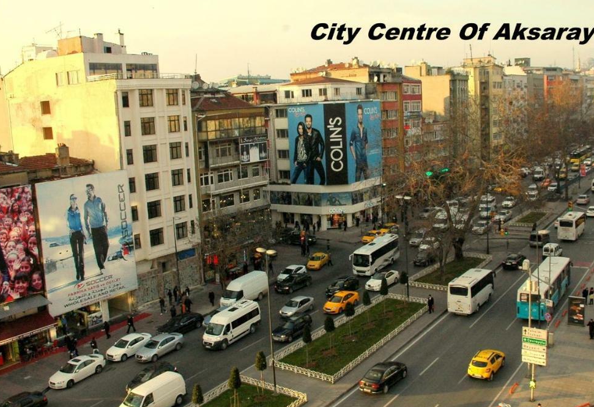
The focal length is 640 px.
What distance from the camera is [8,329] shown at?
1455 inches

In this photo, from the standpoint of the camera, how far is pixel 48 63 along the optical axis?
52762 millimetres

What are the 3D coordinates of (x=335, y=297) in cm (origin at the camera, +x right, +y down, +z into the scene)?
(262, 640, 4290)

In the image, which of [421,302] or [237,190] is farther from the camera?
[237,190]

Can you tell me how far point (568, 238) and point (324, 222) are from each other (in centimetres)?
2455

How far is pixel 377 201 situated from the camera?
71856 mm

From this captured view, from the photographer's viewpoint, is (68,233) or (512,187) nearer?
(68,233)

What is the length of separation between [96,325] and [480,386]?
2545 centimetres

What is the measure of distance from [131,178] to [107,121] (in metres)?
4.32

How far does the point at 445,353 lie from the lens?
112ft

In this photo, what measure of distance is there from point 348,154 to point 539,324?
111 ft

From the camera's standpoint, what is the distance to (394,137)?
7880 centimetres

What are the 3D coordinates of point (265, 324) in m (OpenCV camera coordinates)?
(-2.06, 7.89, 41.37)

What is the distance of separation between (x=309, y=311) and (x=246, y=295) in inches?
190

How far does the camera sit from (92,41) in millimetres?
61717

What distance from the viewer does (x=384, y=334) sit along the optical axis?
121 feet

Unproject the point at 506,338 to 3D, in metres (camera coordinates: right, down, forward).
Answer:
(11.85, 7.64, 35.46)

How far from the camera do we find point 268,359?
34648 millimetres

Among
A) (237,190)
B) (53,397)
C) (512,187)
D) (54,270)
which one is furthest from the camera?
(237,190)

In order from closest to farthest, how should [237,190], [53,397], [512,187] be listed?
1. [53,397]
2. [512,187]
3. [237,190]

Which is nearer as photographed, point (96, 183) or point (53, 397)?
point (53, 397)

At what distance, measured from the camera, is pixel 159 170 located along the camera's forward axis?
47688 mm

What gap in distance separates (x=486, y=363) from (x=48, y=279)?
2613cm
